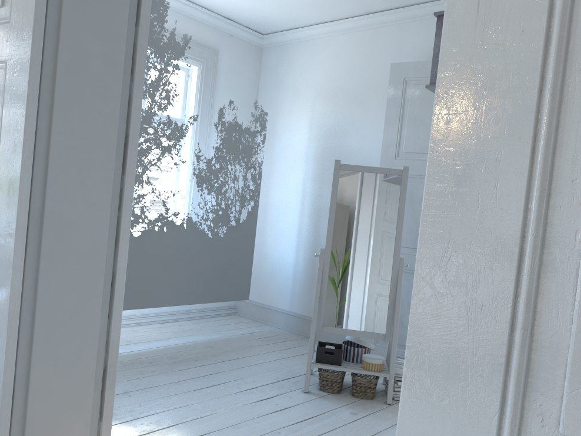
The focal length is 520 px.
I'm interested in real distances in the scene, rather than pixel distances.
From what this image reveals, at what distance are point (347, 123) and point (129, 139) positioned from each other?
120 inches

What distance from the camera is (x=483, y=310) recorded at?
0.59 metres

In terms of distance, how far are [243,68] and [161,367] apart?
9.92ft

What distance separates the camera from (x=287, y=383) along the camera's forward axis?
3.39 metres

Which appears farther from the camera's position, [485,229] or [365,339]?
[365,339]

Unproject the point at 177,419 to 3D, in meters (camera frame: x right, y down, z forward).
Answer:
(-0.58, 1.04, 2.65)

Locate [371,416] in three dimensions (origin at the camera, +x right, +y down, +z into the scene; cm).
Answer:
(46, 114, 297)

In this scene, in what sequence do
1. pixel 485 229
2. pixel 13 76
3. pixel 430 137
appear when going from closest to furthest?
pixel 485 229, pixel 430 137, pixel 13 76

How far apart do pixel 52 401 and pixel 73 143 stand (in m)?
0.81

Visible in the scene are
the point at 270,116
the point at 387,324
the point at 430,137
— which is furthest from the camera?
the point at 270,116

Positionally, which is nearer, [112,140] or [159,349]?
[112,140]

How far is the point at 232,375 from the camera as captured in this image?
343 cm

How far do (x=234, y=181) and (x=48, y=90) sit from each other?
296 cm

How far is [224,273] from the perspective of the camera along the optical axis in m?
4.51

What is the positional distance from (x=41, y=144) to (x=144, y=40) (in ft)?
1.64

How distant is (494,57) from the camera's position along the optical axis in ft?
1.96

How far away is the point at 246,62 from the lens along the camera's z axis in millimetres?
5178

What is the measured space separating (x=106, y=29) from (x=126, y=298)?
8.33 ft

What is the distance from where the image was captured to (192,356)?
376 cm

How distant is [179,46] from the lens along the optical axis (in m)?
3.96

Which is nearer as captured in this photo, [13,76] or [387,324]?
[13,76]

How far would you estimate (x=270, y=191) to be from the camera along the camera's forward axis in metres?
5.15

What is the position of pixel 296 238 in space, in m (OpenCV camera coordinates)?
(0.06, 0.19, 4.89)
